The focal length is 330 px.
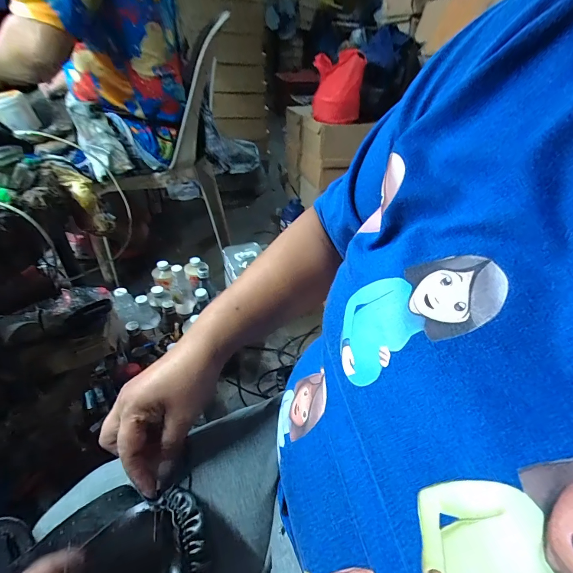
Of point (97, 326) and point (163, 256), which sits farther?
point (163, 256)

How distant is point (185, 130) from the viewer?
898mm

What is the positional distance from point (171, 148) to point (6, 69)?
1.179 ft

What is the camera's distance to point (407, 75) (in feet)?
3.318

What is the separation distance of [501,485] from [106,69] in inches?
40.24

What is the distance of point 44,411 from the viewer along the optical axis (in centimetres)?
49.7

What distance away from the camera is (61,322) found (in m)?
0.574

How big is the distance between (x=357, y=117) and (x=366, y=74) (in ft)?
0.375

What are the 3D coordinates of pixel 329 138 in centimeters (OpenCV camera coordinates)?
(13.1, -45.6, 100.6)

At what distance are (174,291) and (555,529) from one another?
0.972 m

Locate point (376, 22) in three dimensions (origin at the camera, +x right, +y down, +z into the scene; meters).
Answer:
(0.592, -1.728, 2.147)

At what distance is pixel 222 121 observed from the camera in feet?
5.519

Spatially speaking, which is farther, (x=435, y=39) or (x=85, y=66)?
(x=435, y=39)

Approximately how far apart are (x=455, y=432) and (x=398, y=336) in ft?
0.151

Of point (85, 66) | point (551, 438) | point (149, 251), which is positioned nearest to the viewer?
point (551, 438)

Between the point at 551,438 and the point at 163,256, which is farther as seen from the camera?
the point at 163,256

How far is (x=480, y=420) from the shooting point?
0.123 m

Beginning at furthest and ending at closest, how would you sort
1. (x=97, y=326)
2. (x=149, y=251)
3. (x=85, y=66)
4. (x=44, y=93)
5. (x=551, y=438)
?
(x=149, y=251) > (x=44, y=93) > (x=85, y=66) > (x=97, y=326) > (x=551, y=438)

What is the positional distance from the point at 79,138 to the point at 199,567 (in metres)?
0.888

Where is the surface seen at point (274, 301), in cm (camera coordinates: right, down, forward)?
(-1.2, 1.5, 32.0)

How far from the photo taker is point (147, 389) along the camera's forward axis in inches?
10.74

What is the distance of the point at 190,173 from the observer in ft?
3.245

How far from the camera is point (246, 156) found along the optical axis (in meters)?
1.639
